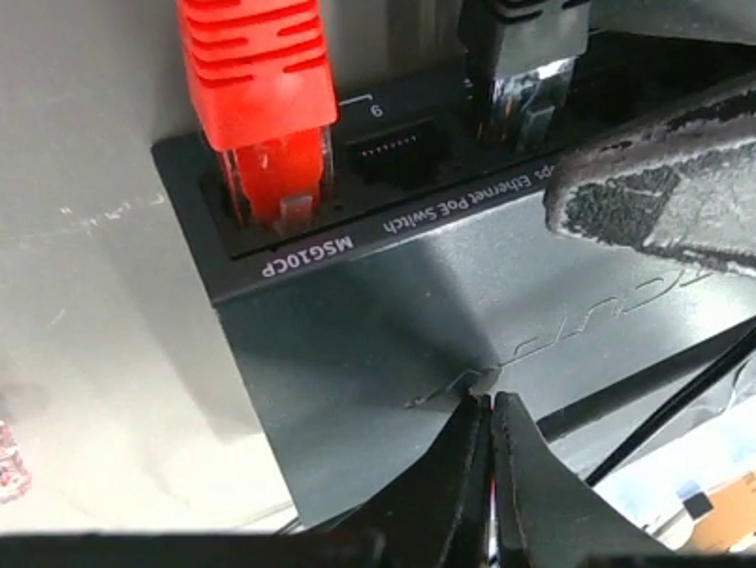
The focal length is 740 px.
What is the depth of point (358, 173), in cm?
9.1
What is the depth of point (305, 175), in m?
0.08
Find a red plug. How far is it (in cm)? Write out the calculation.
Pixel: (256, 61)
Opposite edges: (185, 54), (322, 29)
Size in pixels = √((322 − 185)² + (54 − 29)²) = 139 px
True size ≈ 1.3 cm
Distance = focal length × true size ÷ size in pixels = 740 × 1.3 ÷ 139 = 6.9 cm
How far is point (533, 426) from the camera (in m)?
0.12
